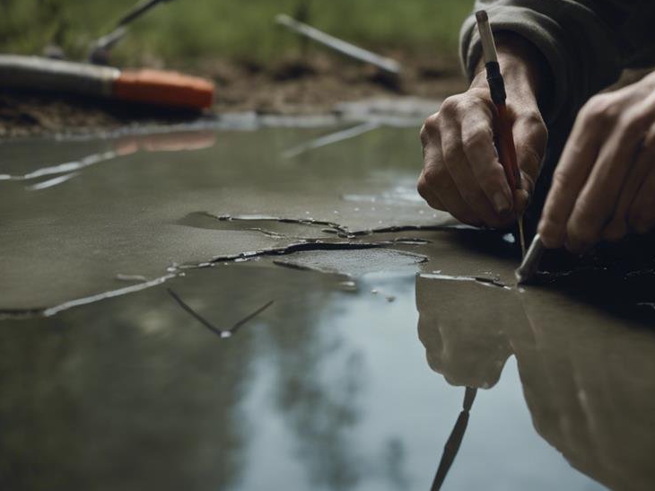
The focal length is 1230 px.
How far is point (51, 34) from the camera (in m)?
1.552
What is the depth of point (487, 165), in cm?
73.3
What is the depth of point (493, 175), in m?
0.734
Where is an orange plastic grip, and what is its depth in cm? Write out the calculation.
Position in the image: (163, 89)
Endpoints: (113, 83), (213, 94)
Size in pixels = sqrt((213 - 113)^2 + (94 - 83)^2) = 101 px
Physical size: about 10.7 cm
Depth = focal length * physical size / size in pixels = 1230 * 10.7 / 101 = 130.3 cm
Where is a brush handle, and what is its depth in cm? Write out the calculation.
Position in the image: (506, 145)
Endpoints: (499, 104), (514, 190)
Size in pixels = sqrt((514 - 499)^2 + (190 - 104)^2) = 87 px
Physical size: about 5.4 cm
Depth = focal length * physical size / size in pixels = 1230 * 5.4 / 87 = 76.3 cm
